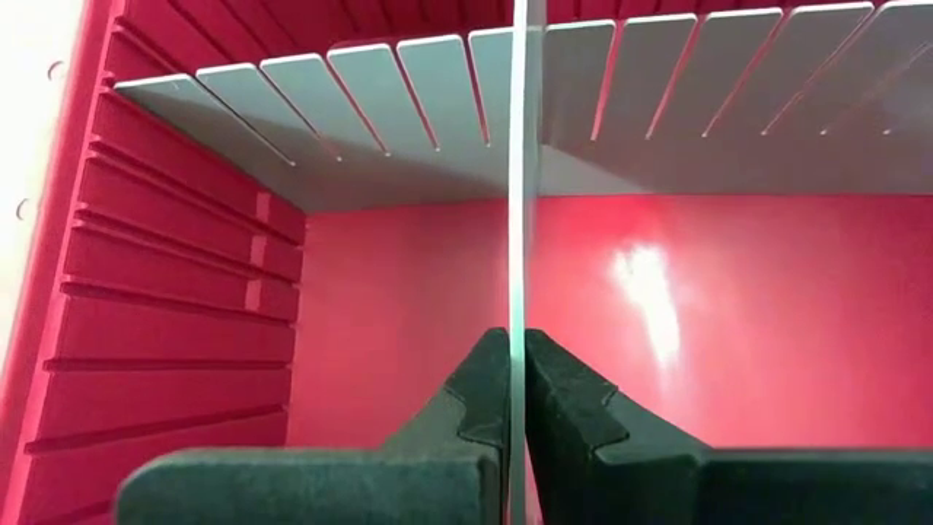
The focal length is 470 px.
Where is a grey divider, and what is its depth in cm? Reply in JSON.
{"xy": [169, 95], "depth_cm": 22.2}
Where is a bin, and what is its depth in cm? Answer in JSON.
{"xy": [238, 320], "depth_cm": 30.3}
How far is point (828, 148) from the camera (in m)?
0.256
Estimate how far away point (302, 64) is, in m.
0.200
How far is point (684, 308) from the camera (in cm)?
32.3
